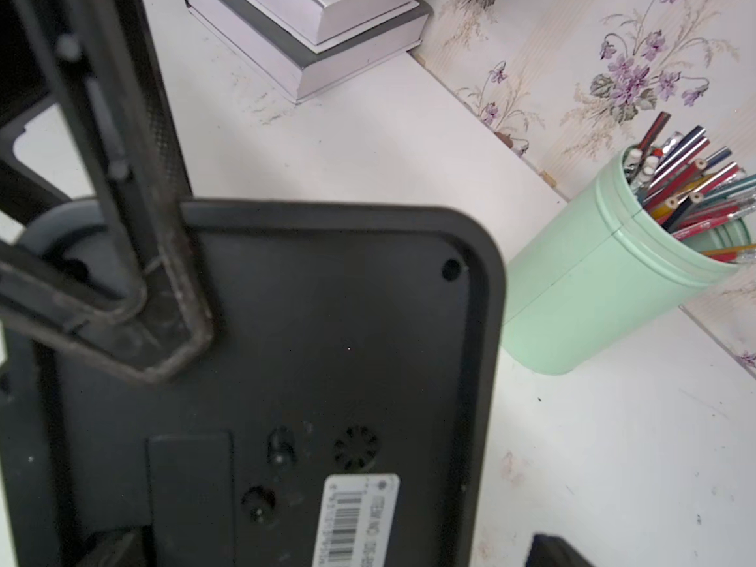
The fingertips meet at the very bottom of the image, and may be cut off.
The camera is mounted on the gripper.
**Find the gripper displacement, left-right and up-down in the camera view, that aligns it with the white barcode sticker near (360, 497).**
right 0.007 m, up 0.007 m

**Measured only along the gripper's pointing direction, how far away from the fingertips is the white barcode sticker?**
0.009 m

